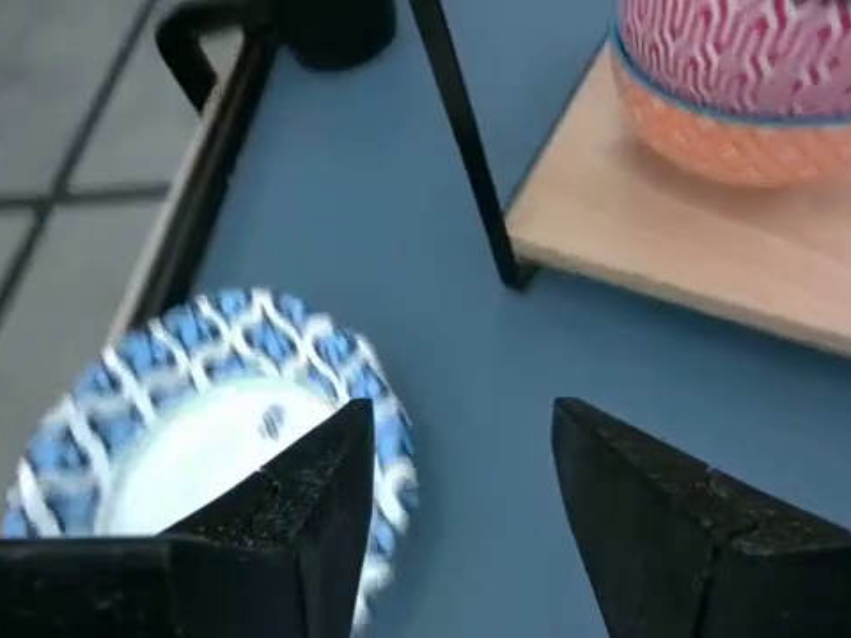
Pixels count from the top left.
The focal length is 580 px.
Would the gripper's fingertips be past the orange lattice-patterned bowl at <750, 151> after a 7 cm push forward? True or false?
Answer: false
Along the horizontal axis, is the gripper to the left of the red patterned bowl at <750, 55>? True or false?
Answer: true
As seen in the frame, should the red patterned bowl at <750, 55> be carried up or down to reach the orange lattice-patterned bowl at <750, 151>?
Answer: down
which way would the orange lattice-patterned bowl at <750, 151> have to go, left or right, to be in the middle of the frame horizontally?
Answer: left
